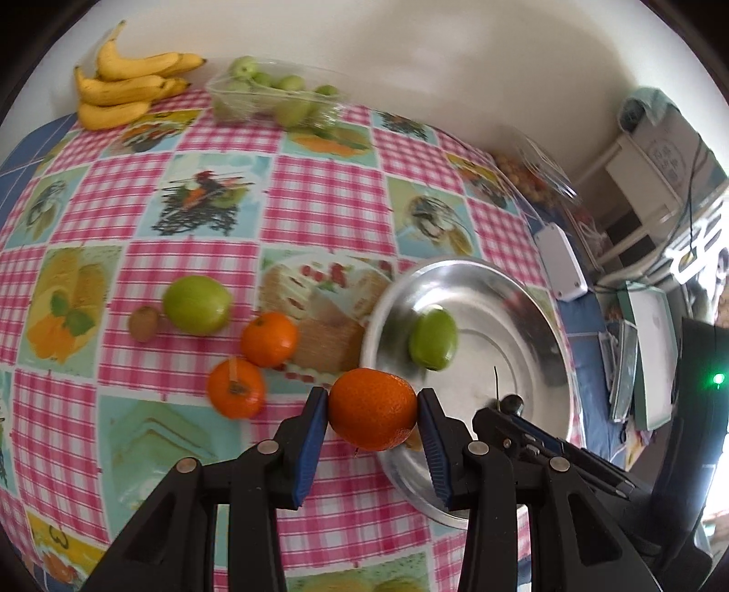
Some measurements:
The distance between the lens and the spot at pixel 276,344 is 6.3 in.
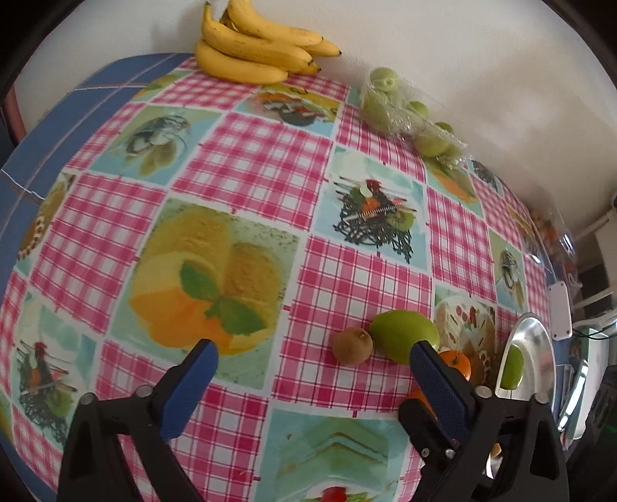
The distance between the lens and the spot at pixel 324,384 is 5.8 in.
